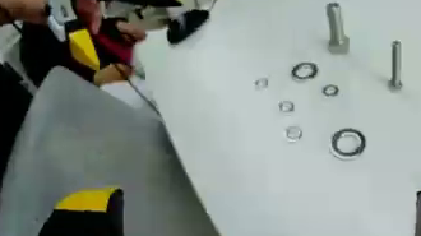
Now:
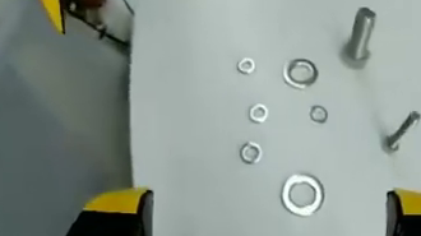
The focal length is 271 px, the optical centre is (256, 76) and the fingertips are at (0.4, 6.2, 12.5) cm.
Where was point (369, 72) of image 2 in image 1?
[353, 50]
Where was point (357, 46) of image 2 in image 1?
[337, 35]
